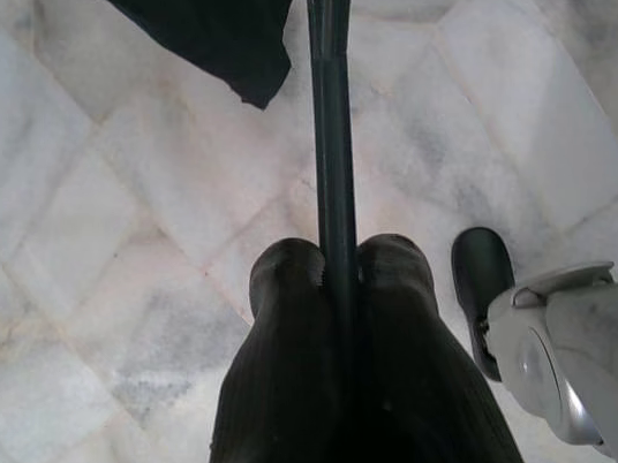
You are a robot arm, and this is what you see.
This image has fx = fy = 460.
- Given 95 centimetres, is the point at (503, 262) nearer the camera than that? True or false?
- true
- As seen in the photo, which lies farther from the camera: the point at (476, 141) or the point at (613, 372)?
- the point at (476, 141)
- Answer this for the image: the point at (453, 17) closer to the camera than the point at (55, 180)? True or false?
- true
- Quick one: depth of the point at (278, 100), in cm?
- 62.7 centimetres
